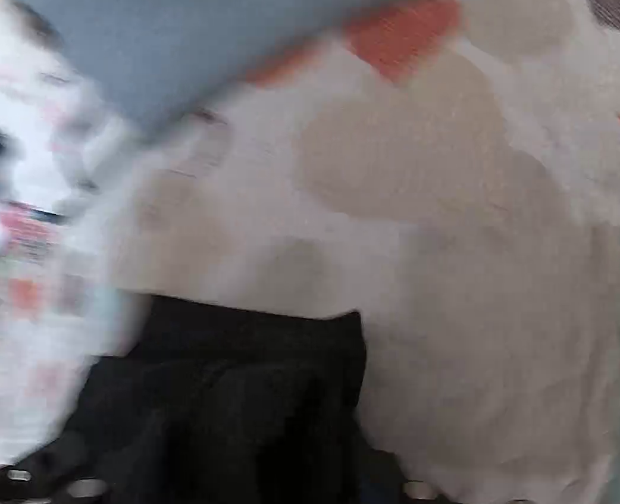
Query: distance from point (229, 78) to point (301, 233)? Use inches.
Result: Around 7.4 in.
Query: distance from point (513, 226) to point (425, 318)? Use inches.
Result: Around 2.0 in.
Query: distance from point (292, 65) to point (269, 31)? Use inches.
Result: Around 1.5 in.
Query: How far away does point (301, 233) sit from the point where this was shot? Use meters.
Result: Around 0.177 m.
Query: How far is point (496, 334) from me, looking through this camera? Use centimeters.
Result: Around 11.4 cm.
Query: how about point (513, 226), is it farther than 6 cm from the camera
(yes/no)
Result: Yes.
